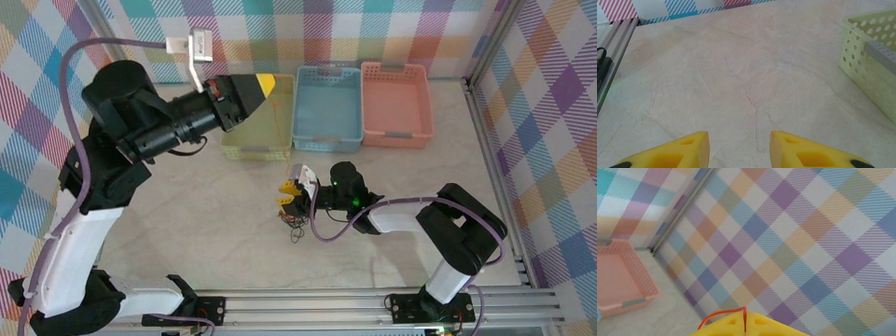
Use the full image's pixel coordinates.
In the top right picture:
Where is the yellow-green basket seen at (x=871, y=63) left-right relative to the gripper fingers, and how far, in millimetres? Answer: Right by 167 millimetres
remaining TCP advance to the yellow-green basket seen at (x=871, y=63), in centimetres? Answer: 15.1 centimetres
